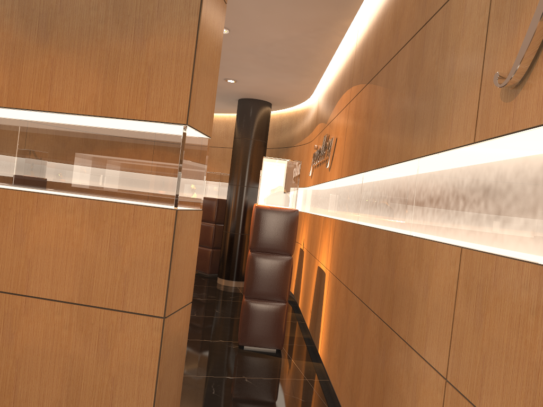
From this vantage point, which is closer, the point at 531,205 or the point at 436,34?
the point at 531,205

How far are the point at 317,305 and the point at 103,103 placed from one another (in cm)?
347

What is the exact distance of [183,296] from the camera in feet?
8.06

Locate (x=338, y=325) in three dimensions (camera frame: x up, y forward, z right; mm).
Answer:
(-1017, 3914, 554)

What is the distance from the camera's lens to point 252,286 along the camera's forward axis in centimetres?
483

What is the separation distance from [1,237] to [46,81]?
808 millimetres

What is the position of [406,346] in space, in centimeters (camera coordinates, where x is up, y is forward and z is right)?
(-69, 228, 65)

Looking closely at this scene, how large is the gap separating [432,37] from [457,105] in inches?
23.4

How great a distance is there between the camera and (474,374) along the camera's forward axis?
5.25 ft

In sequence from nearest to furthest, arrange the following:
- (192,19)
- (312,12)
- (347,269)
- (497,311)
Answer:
(497,311), (192,19), (347,269), (312,12)

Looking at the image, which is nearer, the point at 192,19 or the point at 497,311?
the point at 497,311

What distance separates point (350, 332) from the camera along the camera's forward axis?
3.44 metres

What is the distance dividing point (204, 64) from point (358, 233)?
71.3 inches

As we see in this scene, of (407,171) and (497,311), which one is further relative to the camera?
(407,171)

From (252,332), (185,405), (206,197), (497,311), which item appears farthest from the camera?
(206,197)

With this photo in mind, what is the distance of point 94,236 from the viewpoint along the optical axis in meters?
2.28

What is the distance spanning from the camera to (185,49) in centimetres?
222

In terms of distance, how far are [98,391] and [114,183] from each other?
1.00 metres

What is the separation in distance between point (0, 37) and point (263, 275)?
3198mm

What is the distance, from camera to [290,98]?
7.90 m

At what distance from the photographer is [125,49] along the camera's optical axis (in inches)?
89.3

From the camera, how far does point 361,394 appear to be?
2.97 meters

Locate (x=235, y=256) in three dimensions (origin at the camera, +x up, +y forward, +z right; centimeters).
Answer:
(-93, 822, -63)
